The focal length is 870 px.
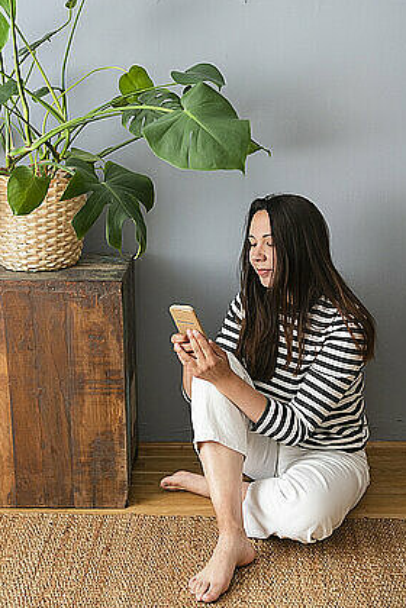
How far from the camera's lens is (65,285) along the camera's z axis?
2.15 metres

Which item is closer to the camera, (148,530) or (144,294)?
(148,530)

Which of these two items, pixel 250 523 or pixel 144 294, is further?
pixel 144 294

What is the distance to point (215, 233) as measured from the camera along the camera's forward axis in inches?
101

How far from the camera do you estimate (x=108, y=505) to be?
231 cm

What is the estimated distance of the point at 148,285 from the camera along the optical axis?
2604 millimetres

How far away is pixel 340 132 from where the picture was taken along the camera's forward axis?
248 cm

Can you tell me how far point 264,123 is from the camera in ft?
8.12

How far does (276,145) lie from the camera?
2490 mm

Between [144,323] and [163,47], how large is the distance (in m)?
0.82

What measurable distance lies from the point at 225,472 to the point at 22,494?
1.95 feet

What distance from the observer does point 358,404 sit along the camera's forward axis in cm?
226

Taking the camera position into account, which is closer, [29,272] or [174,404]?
[29,272]

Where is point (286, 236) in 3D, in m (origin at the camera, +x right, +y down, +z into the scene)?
(0.21, -0.17, 2.13)

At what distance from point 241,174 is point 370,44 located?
20.3 inches

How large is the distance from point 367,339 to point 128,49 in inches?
41.9

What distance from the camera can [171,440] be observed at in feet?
8.89

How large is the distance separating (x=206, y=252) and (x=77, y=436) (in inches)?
26.8

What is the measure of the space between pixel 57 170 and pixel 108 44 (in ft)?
1.60

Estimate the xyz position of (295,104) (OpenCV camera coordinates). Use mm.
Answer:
(264, -572, 2465)

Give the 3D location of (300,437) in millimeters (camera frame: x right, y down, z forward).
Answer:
(237, 324, 2117)
